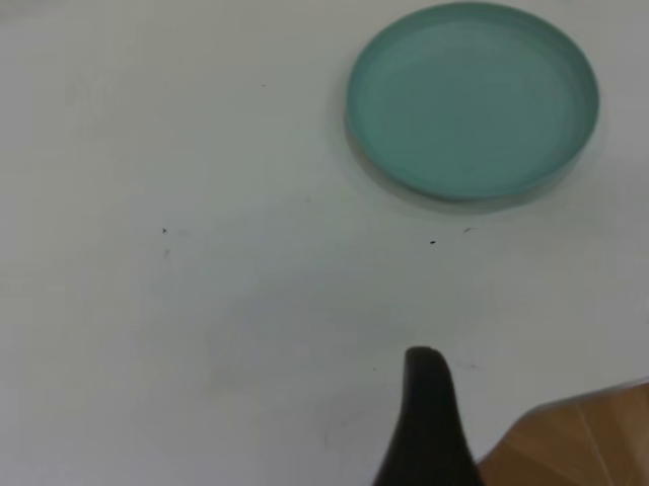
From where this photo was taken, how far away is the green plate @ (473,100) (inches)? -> The depth is 20.6 inches.
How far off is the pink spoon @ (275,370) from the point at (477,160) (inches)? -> No pink spoon in view, so I can't say.
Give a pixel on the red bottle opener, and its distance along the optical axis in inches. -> I don't see the red bottle opener anywhere in the frame.
